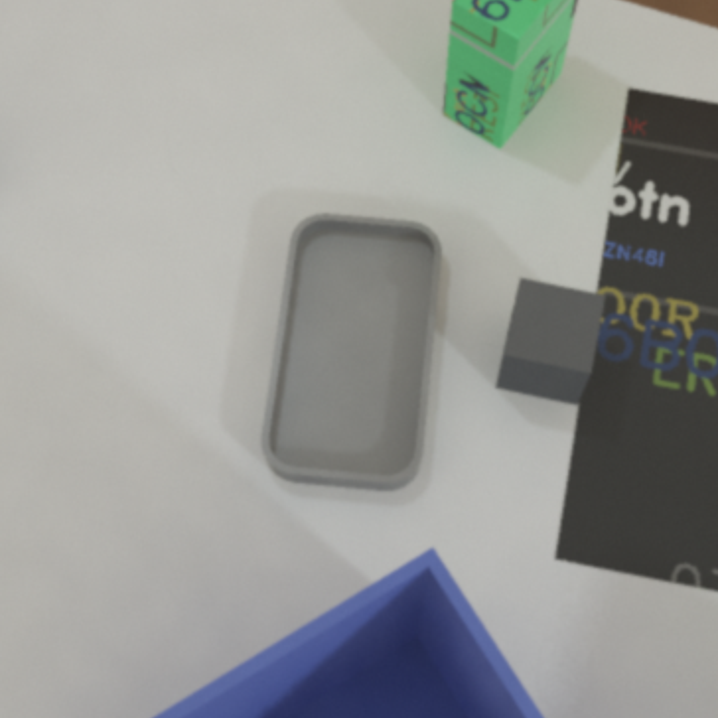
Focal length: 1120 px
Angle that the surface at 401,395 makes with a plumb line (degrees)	90
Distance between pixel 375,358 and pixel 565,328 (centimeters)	7.5
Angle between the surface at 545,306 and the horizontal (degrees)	0
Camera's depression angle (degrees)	66
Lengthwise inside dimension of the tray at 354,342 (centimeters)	10.4
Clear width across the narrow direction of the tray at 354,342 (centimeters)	5.4
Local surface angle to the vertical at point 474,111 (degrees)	0
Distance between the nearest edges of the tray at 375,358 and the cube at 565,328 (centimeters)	2.5
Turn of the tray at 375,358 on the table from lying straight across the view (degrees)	84
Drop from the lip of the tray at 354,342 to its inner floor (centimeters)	0.8
